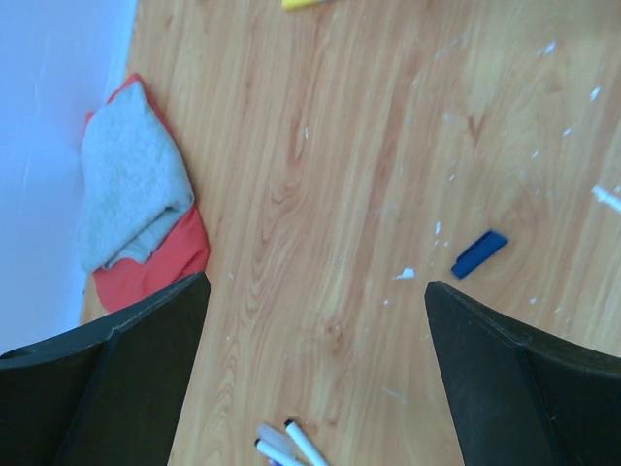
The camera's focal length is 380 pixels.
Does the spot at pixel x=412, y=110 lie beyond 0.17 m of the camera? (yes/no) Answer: yes
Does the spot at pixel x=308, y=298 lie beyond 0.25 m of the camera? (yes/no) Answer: yes
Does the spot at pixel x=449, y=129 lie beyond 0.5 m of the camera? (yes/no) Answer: no
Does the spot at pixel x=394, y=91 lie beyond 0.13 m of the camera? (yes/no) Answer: yes
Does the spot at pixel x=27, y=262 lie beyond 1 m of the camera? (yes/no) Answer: no
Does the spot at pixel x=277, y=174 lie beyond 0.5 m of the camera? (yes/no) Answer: no
